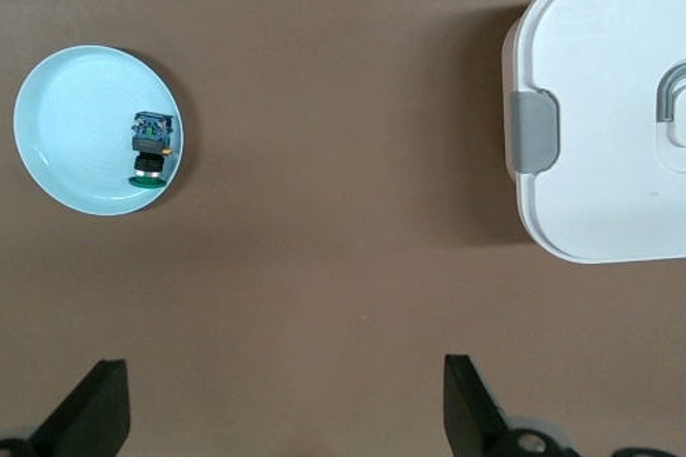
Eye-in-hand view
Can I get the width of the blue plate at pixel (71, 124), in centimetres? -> 18.7cm
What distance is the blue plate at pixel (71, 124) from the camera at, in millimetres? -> 589mm
